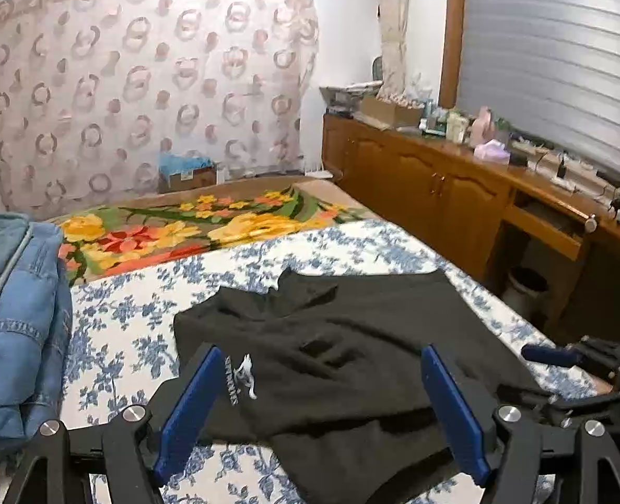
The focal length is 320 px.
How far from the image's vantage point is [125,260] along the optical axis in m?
0.904

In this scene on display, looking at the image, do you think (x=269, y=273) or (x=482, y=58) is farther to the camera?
(x=482, y=58)

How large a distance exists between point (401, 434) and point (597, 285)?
0.779 m

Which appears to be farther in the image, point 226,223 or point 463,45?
point 463,45

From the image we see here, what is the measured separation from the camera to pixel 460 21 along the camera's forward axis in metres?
1.452

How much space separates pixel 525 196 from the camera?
3.723 feet

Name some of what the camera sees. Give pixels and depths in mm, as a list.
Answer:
- flowered blanket (184, 231): 1084 mm
- blue-flowered bedsheet (131, 314): 328 mm
- small white logo (241, 377): 258 mm
- bin (528, 283): 1394 mm
- wooden cabinet (434, 194): 1511 mm

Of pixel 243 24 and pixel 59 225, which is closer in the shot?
pixel 59 225

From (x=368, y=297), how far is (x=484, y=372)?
0.158 m

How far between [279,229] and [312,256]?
0.679m

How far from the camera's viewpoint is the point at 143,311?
1.101 ft

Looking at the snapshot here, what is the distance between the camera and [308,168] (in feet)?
7.731

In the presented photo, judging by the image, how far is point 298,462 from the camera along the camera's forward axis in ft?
0.655

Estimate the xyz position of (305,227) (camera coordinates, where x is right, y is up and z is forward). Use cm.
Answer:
(-1.5, 8.4, 113.7)

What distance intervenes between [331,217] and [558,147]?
1236 millimetres

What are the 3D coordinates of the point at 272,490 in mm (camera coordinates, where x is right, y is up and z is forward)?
(-28, -167, 182)

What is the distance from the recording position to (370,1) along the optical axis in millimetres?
1877

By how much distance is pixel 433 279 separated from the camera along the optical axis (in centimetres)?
40.7
